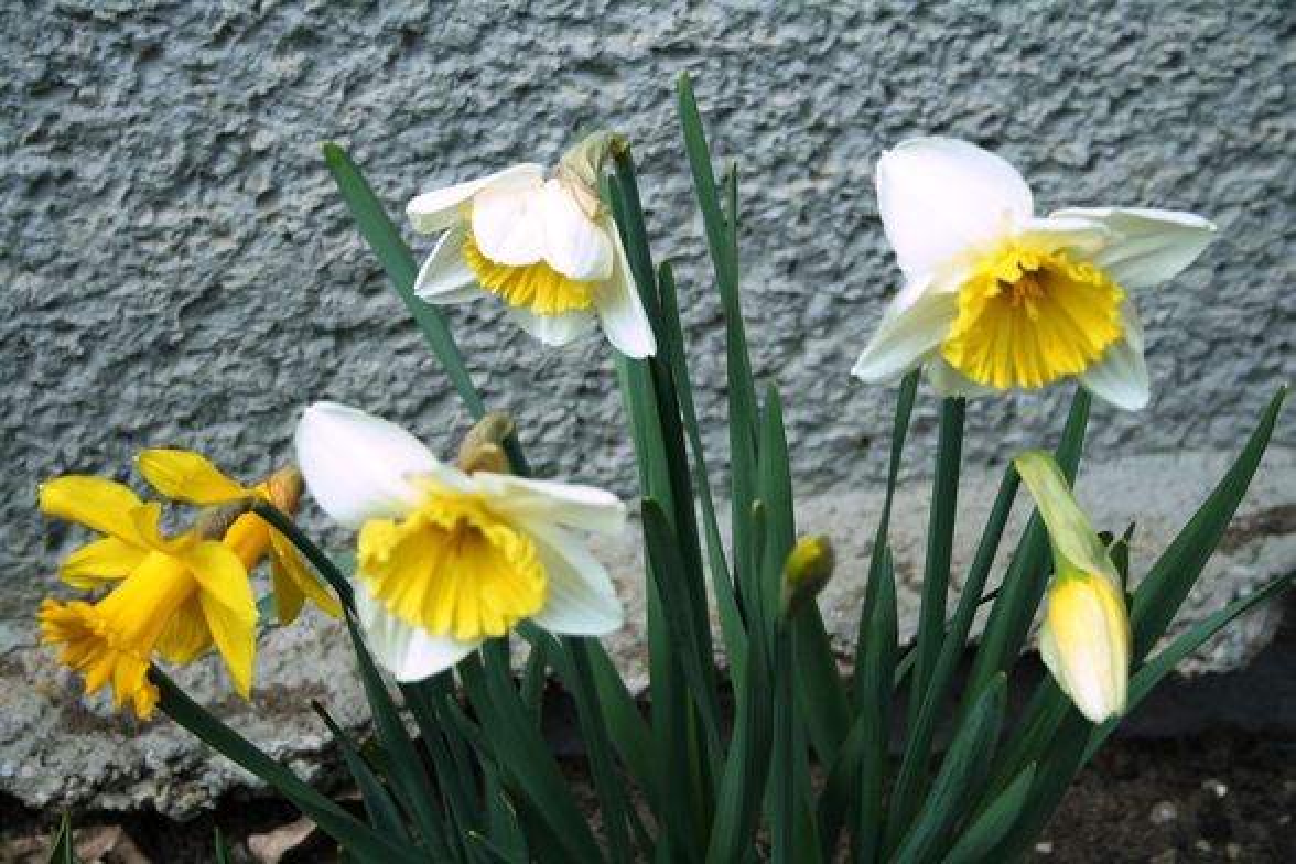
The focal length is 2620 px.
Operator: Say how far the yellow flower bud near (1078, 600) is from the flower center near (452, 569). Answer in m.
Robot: 0.157
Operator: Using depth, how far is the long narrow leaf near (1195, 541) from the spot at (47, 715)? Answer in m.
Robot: 0.467
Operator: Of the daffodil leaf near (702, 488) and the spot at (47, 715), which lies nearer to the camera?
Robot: daffodil leaf near (702, 488)
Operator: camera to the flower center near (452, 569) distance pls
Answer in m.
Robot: 0.650
